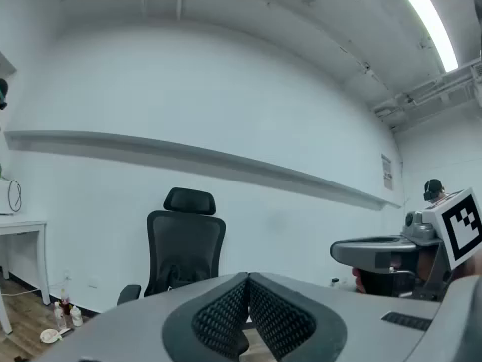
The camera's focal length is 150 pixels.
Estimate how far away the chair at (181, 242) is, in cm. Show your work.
Real size ≈ 47.2 cm
Edge pixels: (148, 241), (221, 244)
Apparent size = √((221 - 148)² + (244 - 241)²) = 73 px
Depth = focal length × real size / apparent size = 150 × 47.2 / 73 = 97.0 cm
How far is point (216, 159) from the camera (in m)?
1.13
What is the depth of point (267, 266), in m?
1.19
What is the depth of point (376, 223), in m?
1.84
